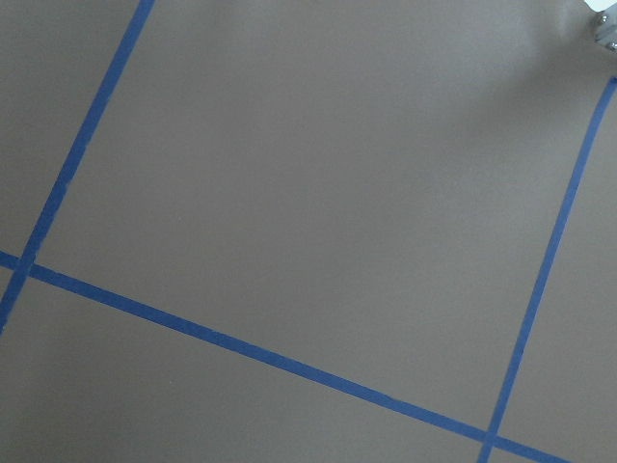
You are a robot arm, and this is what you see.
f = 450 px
What distance is the spot at pixel [260, 401] from the camera at in centimeters?
Answer: 35.3 centimetres
How far from the camera would you say the spot at pixel [493, 247] is in centimeters?
Answer: 39.4 centimetres
Of the two, the spot at pixel [17, 302] and the spot at pixel [381, 71], which one is farther back?
Answer: the spot at pixel [381, 71]
I need to know if the spot at pixel [289, 120] is closer than 17 centimetres to the camera.
Answer: no
Please tell me the depth of the spot at pixel [222, 428] as seen from the camera. Give it in centimeters.
Answer: 34.7 centimetres
What distance separates the spot at pixel [56, 149] from the camera in centimeters?
Answer: 33.3 centimetres
